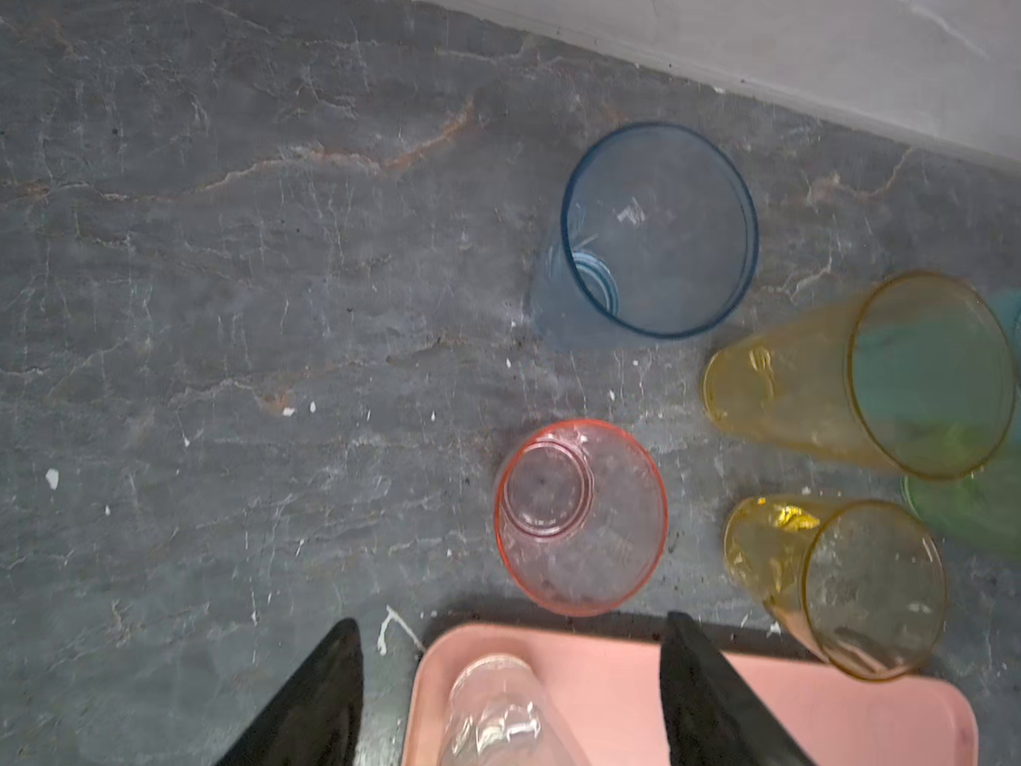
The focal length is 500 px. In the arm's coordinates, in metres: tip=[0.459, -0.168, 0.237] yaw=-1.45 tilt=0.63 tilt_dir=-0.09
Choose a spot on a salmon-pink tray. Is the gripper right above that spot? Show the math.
Salmon-pink tray: at (887, 736)
Going straight down, the gripper lands at: (455, 509)
Gap right in the image ≈ 0.293 m
Gap up in the image ≈ -0.148 m
Image right, in the arm's axes = (cos(yaw), sin(yaw)) = (cos(-1.45), sin(-1.45)) = (0.121, -0.993)
Image up, in the arm's axes = (-sin(yaw), cos(yaw)) = (0.993, 0.121)
Move = gap right × image right + gap up × image up = 0.293 × (0.121, -0.993) + (-0.148) × (0.993, 0.121) = (-0.112, -0.309) m
Goal = tip + move = (0.459, -0.168) + (-0.112, -0.309) = (0.347, -0.477) m
Distance to move = √((-0.112)² + (-0.309)²) = 0.329 m
Lined up (within 0.02 m)? 0.329 ≥ 0.02, so no
